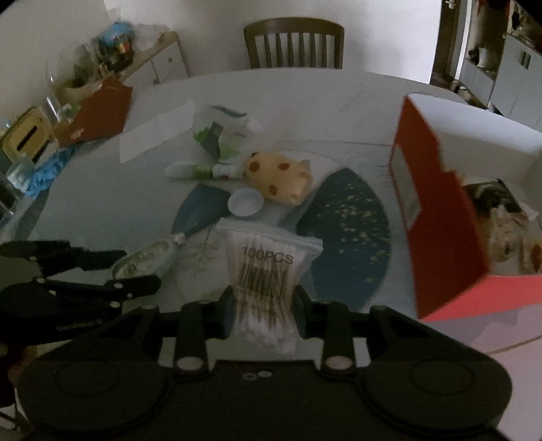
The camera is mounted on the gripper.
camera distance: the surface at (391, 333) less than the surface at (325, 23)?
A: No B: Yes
B
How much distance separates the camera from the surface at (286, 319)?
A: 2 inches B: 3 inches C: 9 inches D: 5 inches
D
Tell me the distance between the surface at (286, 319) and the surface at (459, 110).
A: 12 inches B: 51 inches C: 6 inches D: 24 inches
A
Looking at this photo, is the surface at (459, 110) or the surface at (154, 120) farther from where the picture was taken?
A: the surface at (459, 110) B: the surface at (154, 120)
B
